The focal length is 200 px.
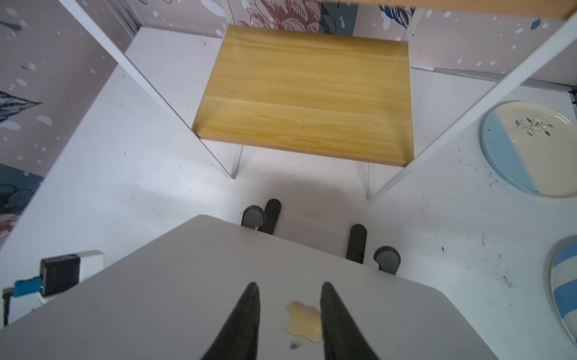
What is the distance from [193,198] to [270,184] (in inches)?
6.22

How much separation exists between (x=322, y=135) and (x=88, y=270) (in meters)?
0.30

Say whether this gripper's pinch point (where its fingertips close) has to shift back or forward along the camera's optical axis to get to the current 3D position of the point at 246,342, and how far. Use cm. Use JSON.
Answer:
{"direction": "back", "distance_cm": 2.4}

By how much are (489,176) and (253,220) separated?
482 millimetres

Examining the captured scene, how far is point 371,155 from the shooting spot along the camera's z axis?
253 millimetres

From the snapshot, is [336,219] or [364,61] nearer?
[364,61]

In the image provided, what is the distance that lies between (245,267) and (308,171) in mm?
260

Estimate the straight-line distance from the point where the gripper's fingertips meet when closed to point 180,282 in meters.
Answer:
0.11

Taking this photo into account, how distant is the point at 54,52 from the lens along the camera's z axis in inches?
17.59

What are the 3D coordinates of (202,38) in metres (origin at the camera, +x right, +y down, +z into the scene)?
(-0.242, -0.359, 0.558)

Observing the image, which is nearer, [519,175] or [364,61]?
[364,61]

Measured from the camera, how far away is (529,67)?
0.12m

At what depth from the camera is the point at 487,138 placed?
433 mm

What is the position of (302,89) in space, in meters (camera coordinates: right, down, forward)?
(0.018, -0.116, 0.287)

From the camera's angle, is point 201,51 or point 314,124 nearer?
point 314,124

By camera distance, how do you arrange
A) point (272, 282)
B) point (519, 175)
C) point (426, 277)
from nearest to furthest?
point (272, 282) < point (426, 277) < point (519, 175)

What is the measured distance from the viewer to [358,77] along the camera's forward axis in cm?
28.9

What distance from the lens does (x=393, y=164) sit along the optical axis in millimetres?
254

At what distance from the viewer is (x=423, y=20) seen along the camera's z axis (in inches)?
18.20

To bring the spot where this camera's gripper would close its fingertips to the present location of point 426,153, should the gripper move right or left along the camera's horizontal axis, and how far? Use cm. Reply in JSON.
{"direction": "right", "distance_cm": 14.7}

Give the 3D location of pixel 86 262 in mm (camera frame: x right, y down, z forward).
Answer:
(-218, 85, 216)

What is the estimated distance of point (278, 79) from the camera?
29.4cm

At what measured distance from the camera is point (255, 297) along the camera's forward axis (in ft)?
0.28

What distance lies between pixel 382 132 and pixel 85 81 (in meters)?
0.71

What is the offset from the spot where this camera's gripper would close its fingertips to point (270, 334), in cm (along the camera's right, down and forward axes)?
(-1.3, 4.4, 3.6)

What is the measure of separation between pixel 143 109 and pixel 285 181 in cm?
38.5

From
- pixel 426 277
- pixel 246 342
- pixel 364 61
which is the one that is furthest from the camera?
pixel 426 277
